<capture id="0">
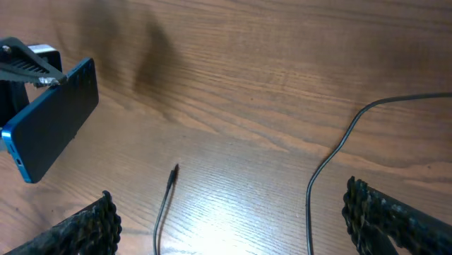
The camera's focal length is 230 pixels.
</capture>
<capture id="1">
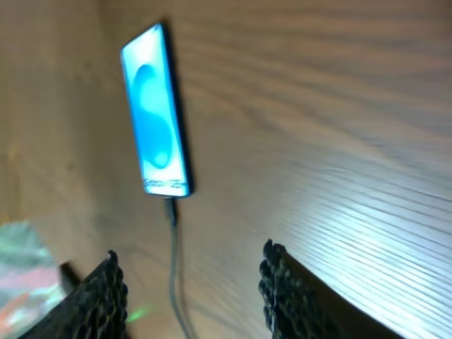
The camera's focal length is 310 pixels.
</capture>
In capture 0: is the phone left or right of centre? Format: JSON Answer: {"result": "left"}
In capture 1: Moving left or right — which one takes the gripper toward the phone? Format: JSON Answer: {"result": "left"}
